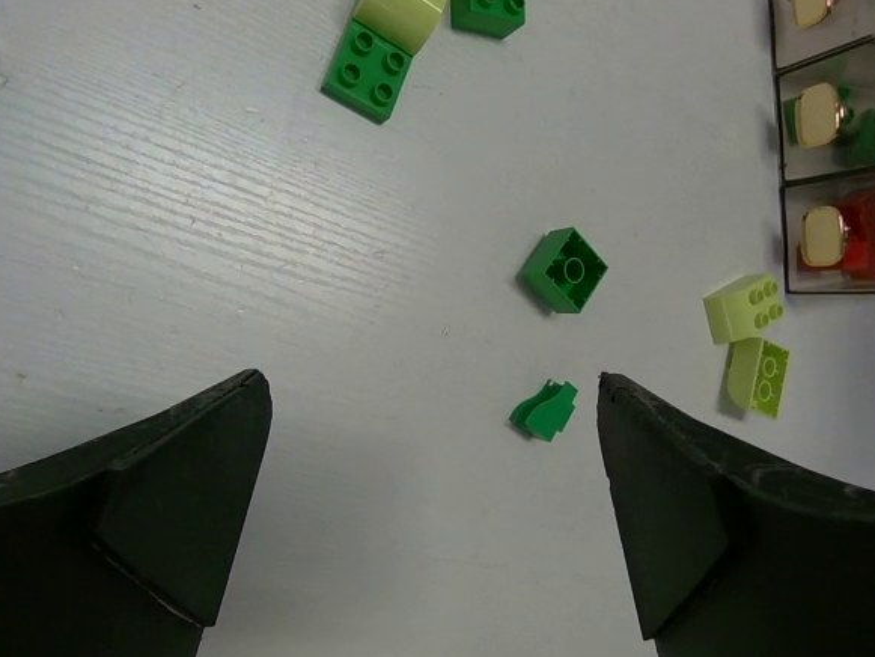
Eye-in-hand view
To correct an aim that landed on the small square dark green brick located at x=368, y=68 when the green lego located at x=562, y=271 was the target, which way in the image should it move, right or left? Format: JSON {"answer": "right"}
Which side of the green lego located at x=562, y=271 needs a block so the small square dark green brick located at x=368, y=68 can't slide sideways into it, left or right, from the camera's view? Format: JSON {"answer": "left"}
